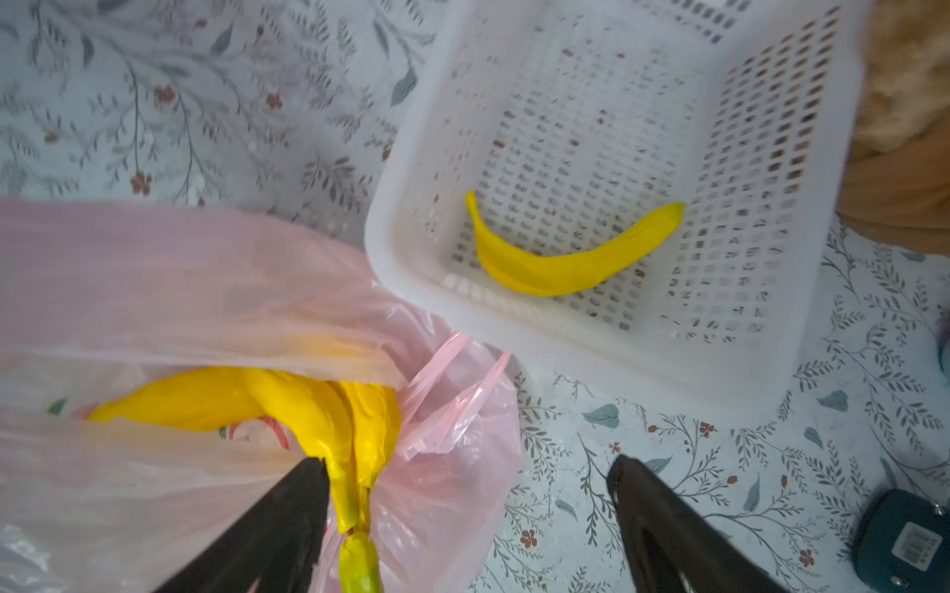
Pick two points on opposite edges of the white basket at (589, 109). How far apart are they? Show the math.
Actual size ≈ 27.3 cm
Opposite edges: (405, 118), (828, 221)
Size in the image = sqrt((828 - 405)^2 + (221 - 118)^2) = 435 px
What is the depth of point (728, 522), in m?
0.30
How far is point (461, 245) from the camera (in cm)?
29.4
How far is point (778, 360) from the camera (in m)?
0.20
